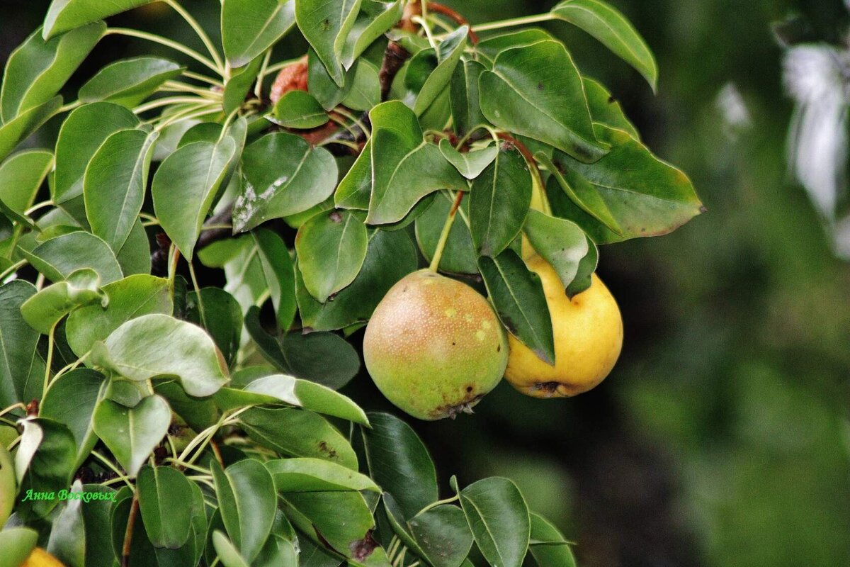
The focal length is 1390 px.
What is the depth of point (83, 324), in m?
0.530
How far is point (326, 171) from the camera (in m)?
0.588
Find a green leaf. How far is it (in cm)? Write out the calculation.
Location: (625, 192)
Endpoints: (554, 177), (702, 208)
Size in the image = √((702 − 554)² + (208 − 177)²) = 151 px
True size ≈ 6.5 cm
Depth = focal length × true size ÷ size in the image = 1390 × 6.5 ÷ 151 = 59.8 cm
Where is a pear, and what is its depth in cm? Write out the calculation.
Location: (434, 346)
Endpoints: (399, 281), (470, 410)
Size in the image = √((470 − 399)² + (410 − 281)²) = 147 px
True size ≈ 6.0 cm
Depth = focal length × true size ÷ size in the image = 1390 × 6.0 ÷ 147 = 56.7 cm
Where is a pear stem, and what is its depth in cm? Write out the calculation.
Location: (445, 232)
Endpoints: (432, 271), (460, 191)
Size in the image = √((460 − 432)² + (271 − 191)²) = 85 px
True size ≈ 3.7 cm
Depth = focal length × true size ÷ size in the image = 1390 × 3.7 ÷ 85 = 60.5 cm
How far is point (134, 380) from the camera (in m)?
0.506
